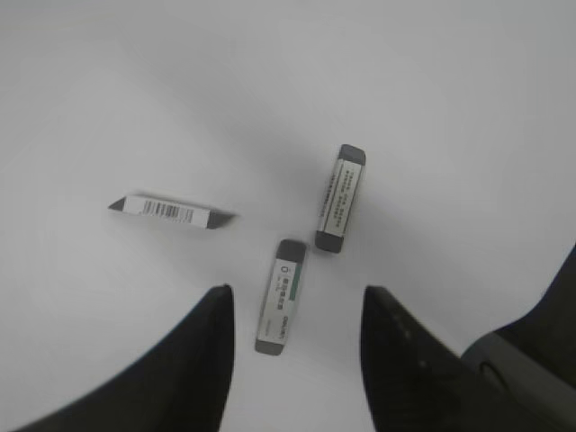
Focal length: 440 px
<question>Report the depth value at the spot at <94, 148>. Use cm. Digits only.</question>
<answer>24.8</answer>
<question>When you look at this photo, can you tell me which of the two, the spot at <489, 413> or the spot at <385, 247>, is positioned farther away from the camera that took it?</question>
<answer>spot at <385, 247></answer>
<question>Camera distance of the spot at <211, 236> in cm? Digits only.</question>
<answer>25.5</answer>
